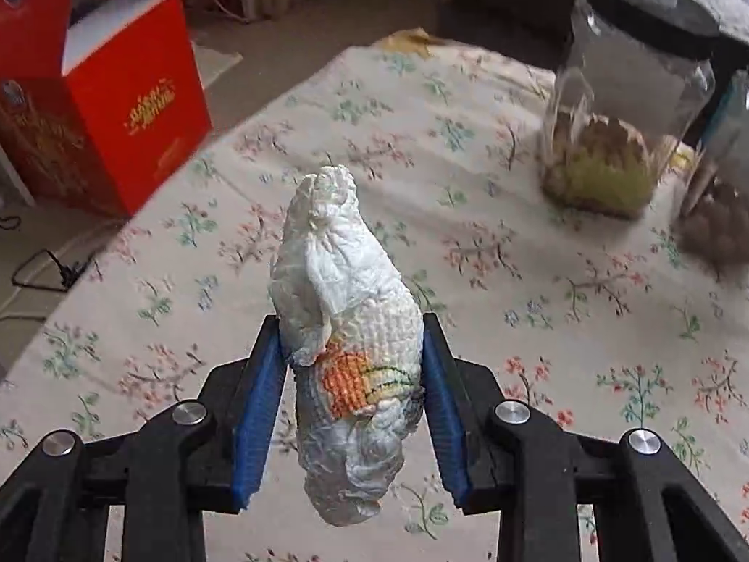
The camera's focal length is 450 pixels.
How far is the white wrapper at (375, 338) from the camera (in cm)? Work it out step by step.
Physical size ~ 3.2 cm
Edge pixels: (290, 353), (422, 330)
Size in pixels = sqrt((422 - 290)**2 + (353 - 330)**2) = 134 px
Depth = focal length * physical size / size in pixels = 450 * 3.2 / 134 = 10.7 cm
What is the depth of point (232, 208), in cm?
31.3
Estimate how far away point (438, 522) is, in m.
0.181
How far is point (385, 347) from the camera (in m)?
0.098
